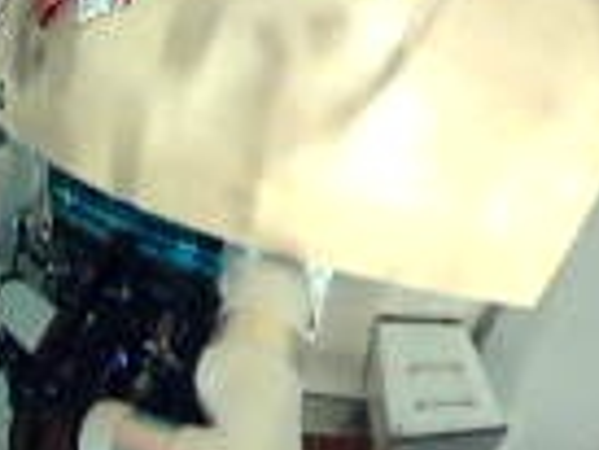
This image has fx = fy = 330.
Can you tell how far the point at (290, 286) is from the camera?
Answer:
14.7 inches
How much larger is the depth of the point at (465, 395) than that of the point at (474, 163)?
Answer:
26.1 inches
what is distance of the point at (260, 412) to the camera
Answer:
9.5 inches
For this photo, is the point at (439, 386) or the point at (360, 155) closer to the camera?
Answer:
the point at (360, 155)
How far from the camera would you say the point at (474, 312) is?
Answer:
47.3 inches
